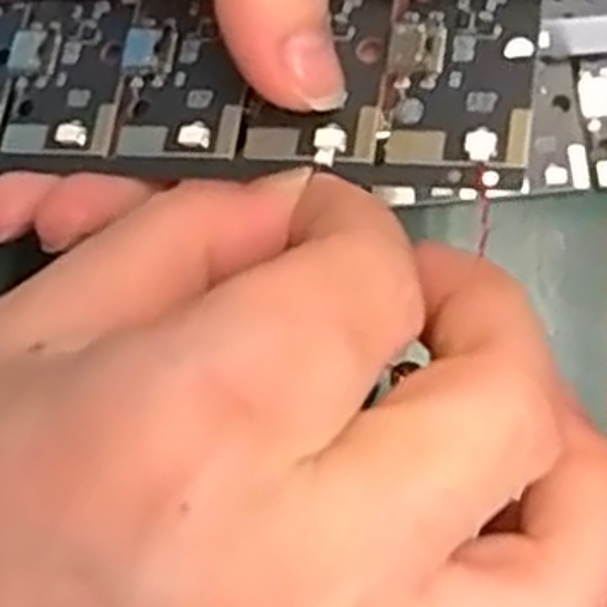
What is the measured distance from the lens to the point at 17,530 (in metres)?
0.103

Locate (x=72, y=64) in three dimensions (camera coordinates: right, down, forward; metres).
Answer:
(-0.039, -0.040, 0.178)

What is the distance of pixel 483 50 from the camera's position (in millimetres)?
153

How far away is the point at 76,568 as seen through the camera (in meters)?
0.102

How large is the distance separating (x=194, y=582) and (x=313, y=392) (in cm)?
2.1

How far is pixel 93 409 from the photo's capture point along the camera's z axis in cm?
10.2

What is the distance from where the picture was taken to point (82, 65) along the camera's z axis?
0.583 ft

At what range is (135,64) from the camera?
172 millimetres

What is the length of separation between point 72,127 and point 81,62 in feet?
0.044

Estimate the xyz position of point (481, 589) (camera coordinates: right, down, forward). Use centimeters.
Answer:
(1.9, 3.0, 11.6)

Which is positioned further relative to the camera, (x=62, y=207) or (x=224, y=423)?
(x=62, y=207)

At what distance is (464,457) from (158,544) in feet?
0.104

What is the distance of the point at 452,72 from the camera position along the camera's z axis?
15.4 cm

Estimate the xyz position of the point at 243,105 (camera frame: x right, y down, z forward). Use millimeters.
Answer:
(-9, -31, 165)

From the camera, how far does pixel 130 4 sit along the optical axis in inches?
6.95

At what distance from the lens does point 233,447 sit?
0.101 m

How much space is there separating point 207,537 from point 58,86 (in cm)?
10.2

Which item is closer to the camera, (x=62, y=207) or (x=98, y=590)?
(x=98, y=590)

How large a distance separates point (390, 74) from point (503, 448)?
6.8 cm

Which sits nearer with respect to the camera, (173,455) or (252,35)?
(173,455)
